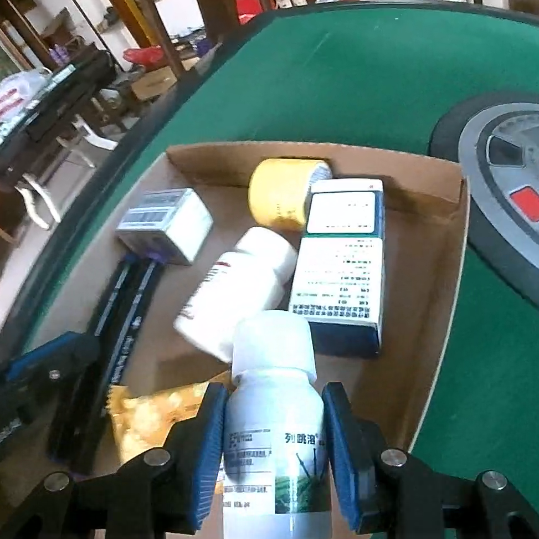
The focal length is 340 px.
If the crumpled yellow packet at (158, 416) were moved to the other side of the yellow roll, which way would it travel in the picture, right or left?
right

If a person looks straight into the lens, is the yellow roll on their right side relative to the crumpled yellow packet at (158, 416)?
no

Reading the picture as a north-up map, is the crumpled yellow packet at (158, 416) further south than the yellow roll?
yes

